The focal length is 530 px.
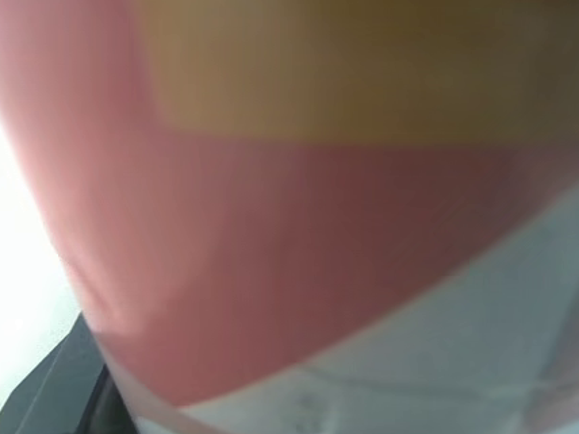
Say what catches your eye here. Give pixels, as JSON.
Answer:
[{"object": "tube", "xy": [337, 269]}]

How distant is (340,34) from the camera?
3.5cm

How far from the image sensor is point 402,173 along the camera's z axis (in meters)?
0.04

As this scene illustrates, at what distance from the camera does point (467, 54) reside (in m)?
0.04

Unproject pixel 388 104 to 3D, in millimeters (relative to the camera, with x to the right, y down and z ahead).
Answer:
(7, -8, 37)

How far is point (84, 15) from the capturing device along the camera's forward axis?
39 millimetres

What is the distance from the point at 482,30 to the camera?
35 millimetres

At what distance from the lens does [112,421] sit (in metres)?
0.06

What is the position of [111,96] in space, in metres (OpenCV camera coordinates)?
(-0.014, -0.009, 0.042)

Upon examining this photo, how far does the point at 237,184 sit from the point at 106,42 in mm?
14

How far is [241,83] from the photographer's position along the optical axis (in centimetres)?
3.8

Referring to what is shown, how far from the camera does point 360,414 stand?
0.171 ft

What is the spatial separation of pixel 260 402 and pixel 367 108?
0.105ft
